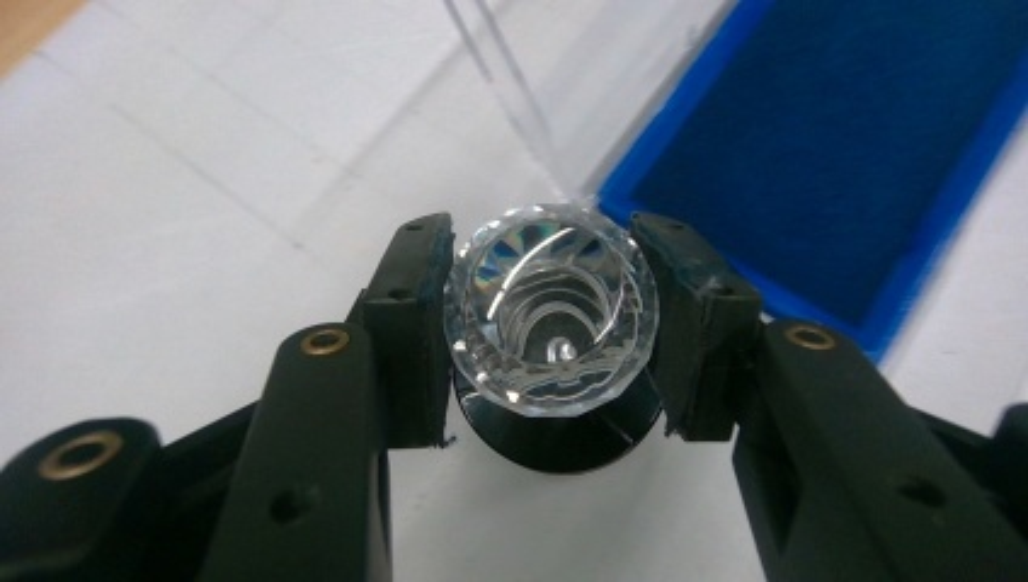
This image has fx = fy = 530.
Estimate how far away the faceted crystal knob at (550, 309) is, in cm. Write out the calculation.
Real span ≈ 3.7 cm
Opposite edges: (550, 207), (550, 415)
Span in pixels = 415 - 207 = 208 px
Distance from the camera = focal length · real span / span in pixels = 530 · 3.7 / 208 = 9.4 cm
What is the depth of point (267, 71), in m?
0.193
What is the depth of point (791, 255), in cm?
13.6
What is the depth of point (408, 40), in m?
0.191
